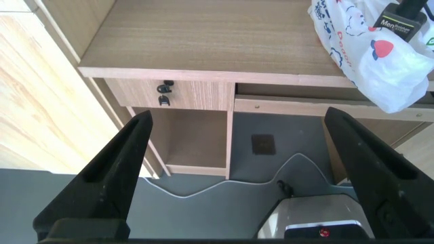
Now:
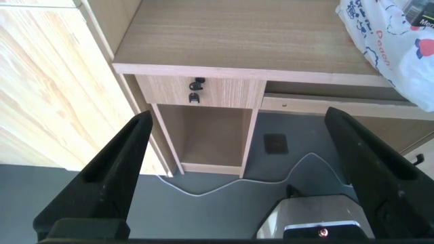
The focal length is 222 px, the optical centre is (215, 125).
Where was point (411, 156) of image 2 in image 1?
hidden
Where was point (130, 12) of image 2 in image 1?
[100, 15]
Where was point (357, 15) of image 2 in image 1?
[323, 15]
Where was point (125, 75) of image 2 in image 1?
[94, 79]
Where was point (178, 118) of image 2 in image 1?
[162, 120]
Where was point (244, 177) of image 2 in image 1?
[230, 178]
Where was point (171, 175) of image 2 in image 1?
[157, 177]
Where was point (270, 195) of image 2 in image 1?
[256, 196]
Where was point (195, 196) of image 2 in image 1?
[181, 197]
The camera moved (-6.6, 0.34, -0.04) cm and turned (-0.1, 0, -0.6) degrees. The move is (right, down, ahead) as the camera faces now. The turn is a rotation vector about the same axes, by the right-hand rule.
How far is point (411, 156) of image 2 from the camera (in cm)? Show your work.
Same point in image 1: hidden, so can't triangulate
Estimated depth ~ 70.7 cm
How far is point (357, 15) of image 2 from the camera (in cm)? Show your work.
Same point in image 1: (323, 15)
Lens distortion: small
With the camera's turn undone = (323, 15) rotated by (0.1, 0, 0.6) degrees = (324, 16)
Disparity in x = 324 - 357 = -33 px
Pixels from centre = 324 - 215 = 109 px
Depth = (focal length * move right - pixels from centre * move ahead) / disparity = (222 * (-6.6) - 109 * (-0.04)) / (-33) = (-1465.2 - (-4.36)) / (-33) = -1460.84 / (-33) = 44.3 cm
